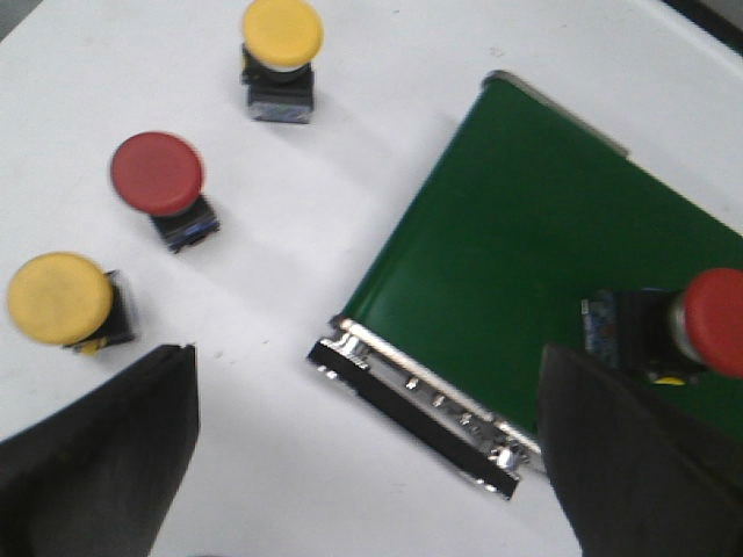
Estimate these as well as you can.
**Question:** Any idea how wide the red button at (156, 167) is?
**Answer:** 3.8 centimetres

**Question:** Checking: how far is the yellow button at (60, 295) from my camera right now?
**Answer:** 22.8 centimetres

